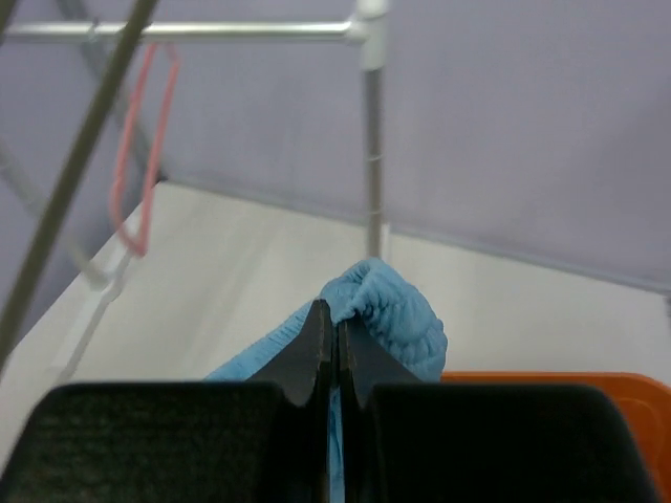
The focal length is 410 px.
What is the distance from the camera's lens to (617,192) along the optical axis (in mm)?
664

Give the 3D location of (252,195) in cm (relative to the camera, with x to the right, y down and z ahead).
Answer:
(-20.2, -14.0, 94.7)

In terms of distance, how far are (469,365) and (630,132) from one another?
1.400 ft

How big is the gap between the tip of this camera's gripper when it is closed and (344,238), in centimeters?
71.7

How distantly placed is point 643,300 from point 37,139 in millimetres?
1139

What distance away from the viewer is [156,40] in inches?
14.97

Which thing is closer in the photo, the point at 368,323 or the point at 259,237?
the point at 368,323

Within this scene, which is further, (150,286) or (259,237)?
(259,237)

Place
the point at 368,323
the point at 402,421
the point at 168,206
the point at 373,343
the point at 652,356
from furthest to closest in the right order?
the point at 168,206 → the point at 652,356 → the point at 368,323 → the point at 373,343 → the point at 402,421

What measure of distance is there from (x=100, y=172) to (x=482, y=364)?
0.842 m

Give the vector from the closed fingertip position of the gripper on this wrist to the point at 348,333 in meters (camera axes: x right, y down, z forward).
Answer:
(0.004, 0.001, -0.042)

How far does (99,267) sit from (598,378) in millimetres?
863

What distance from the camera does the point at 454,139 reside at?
0.683 m

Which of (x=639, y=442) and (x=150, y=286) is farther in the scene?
(x=150, y=286)

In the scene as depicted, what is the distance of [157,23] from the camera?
14.95 inches

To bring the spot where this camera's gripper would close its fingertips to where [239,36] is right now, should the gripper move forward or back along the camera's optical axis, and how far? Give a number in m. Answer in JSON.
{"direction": "forward", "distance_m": 0.236}

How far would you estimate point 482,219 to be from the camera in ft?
2.619

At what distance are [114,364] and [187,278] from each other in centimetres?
19.7

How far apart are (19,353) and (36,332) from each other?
0.042 m

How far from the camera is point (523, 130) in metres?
0.632

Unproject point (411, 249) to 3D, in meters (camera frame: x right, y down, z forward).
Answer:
(0.147, -0.013, 0.843)

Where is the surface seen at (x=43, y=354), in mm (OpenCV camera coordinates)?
(-516, 172, 706)

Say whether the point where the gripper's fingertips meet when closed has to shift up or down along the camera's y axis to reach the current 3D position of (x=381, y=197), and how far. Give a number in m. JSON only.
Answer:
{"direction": "up", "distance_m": 0.096}

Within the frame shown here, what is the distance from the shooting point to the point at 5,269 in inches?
27.99

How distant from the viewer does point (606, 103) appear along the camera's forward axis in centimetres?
56.5

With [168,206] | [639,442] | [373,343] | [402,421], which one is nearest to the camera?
[402,421]

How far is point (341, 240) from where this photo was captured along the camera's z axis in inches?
33.86
